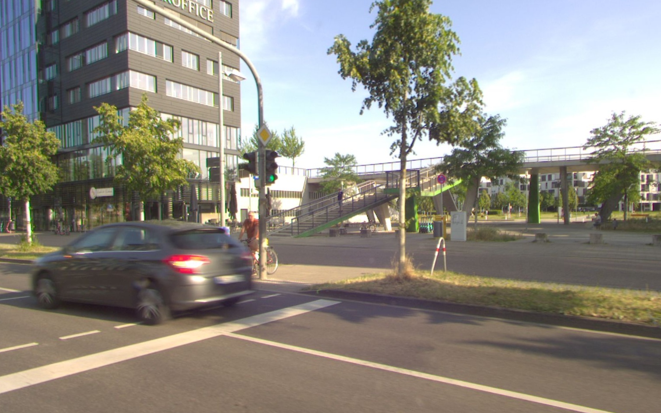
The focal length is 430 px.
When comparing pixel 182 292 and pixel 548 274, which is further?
pixel 548 274

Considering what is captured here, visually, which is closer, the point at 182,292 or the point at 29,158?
the point at 182,292

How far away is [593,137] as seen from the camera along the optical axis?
33990mm

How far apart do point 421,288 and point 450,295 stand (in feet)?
2.89

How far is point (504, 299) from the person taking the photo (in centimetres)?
702

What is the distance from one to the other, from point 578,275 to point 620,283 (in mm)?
1191

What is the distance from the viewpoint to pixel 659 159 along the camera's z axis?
35.7 metres

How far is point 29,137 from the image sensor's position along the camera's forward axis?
20032mm

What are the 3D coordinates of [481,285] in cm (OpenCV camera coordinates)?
(326, 164, 906)

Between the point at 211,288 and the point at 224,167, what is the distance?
858cm

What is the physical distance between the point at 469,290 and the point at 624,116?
32.0m

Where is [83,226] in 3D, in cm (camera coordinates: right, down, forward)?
(-2496, 203, 4543)

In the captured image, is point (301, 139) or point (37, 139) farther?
point (301, 139)

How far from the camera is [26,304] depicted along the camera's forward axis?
312 inches

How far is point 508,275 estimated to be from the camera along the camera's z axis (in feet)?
38.8

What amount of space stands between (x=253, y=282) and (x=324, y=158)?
139 feet

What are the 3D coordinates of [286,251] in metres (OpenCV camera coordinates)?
(-2.02, 1.99, 19.93)

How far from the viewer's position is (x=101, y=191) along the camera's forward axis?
41576 millimetres

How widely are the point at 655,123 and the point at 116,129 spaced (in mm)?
36164

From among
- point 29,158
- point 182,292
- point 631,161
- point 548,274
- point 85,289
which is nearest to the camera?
point 182,292

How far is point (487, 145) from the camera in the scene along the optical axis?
2410 centimetres

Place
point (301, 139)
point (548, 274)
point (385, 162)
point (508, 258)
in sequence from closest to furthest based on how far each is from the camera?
point (548, 274)
point (508, 258)
point (385, 162)
point (301, 139)

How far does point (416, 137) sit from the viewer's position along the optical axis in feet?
30.0
